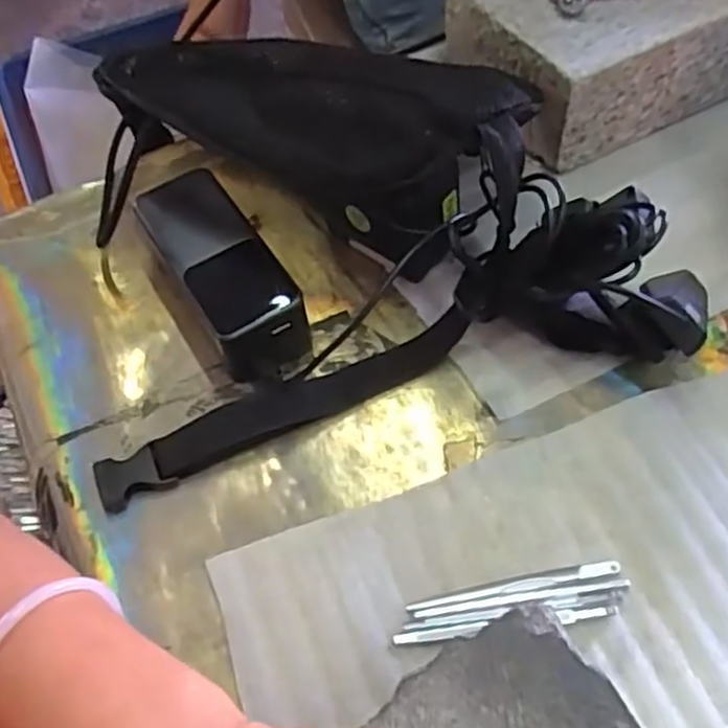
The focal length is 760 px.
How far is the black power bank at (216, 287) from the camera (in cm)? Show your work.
Endpoints: (161, 183), (279, 373)
Real size ≈ 13.3 cm
Size in pixels = sqrt((279 - 161)^2 + (373 - 183)^2) = 224 px
Depth = focal length * real size / size in pixels = 760 * 13.3 / 224 = 45.1 cm
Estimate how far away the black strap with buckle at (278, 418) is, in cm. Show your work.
Endpoints: (99, 489), (468, 326)
Real size ≈ 22.3 cm
Size in pixels = sqrt((468 - 99)^2 + (489 - 326)^2) = 403 px
Depth = focal length * real size / size in pixels = 760 * 22.3 / 403 = 42.1 cm
